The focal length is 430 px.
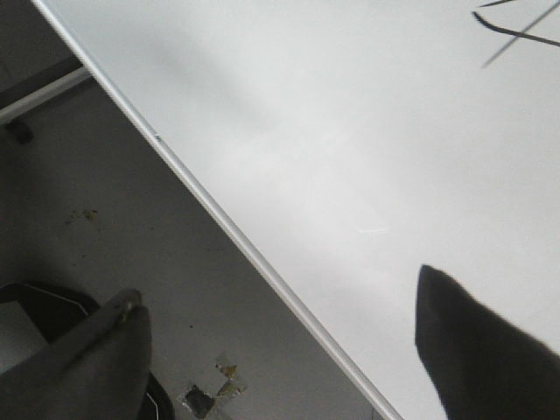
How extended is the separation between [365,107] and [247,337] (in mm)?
880

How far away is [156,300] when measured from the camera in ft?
3.585

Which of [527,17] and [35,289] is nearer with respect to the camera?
[527,17]

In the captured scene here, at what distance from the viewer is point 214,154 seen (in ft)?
1.405

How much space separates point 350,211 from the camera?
0.361m

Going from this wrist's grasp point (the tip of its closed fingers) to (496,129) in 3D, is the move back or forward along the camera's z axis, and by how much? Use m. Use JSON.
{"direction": "forward", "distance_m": 0.163}

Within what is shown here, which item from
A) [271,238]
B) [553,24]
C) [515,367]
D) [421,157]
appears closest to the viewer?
[515,367]

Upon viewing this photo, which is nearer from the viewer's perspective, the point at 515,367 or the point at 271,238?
the point at 515,367

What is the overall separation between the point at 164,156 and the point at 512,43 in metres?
0.337

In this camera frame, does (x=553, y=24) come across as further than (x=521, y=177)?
No

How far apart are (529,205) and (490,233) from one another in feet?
0.105

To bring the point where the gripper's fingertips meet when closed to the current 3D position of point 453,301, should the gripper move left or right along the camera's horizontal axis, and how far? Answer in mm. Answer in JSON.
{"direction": "right", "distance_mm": 37}

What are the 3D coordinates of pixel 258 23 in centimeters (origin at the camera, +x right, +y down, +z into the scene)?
(-1.5, -14.5, 35.4)

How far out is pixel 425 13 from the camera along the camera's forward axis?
28.3 centimetres

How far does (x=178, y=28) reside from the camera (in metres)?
0.405

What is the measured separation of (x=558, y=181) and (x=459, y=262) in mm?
87

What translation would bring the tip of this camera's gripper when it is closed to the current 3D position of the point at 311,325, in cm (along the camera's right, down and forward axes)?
(3.0, 9.1, 30.5)

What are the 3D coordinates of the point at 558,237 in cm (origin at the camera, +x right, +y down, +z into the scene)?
(18.0, 2.4, 27.9)

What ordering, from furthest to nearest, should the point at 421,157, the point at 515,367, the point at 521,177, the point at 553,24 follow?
1. the point at 421,157
2. the point at 521,177
3. the point at 553,24
4. the point at 515,367

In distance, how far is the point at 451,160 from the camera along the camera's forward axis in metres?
0.302

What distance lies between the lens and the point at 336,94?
33.5cm

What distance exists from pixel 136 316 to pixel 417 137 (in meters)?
0.257

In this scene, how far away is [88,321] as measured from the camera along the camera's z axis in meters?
0.093

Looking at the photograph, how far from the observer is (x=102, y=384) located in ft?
0.288

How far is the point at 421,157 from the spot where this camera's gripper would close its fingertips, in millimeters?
230

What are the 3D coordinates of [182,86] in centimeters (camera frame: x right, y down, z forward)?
(-9.3, -11.2, 42.4)

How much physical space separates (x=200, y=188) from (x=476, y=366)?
0.388 meters
